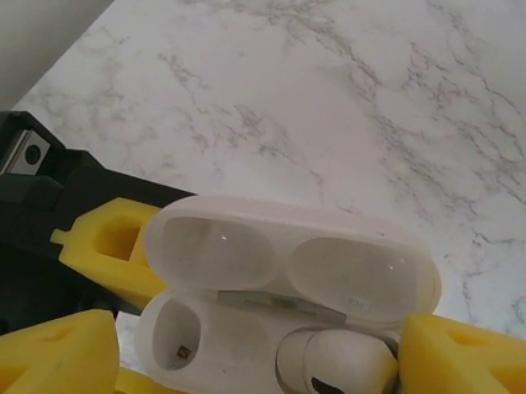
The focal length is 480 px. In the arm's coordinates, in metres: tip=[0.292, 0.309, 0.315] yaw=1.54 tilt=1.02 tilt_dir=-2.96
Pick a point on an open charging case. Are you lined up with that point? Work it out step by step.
Open charging case: pixel (287, 275)
Going straight down, the gripper lands at: (273, 333)
Offset right in the picture ≈ 0.006 m
Offset up in the picture ≈ 0.010 m
Picture right, in the arm's axes = (cos(yaw), sin(yaw)) = (cos(1.54), sin(1.54)) = (0.031, 1.000)
Picture up, in the arm's axes = (-sin(yaw), cos(yaw)) = (-1.000, 0.031)
Move = offset right · picture right + offset up · picture up = 0.006 · (0.031, 1.000) + 0.010 · (-1.000, 0.031) = (-0.010, 0.006) m
New position = tip + move = (0.292, 0.309) + (-0.010, 0.006) = (0.282, 0.315) m
Distance to move = √((-0.010)² + 0.006²) = 0.012 m
Lined up (within 0.02 m)? 0.012 < 0.02, so yes
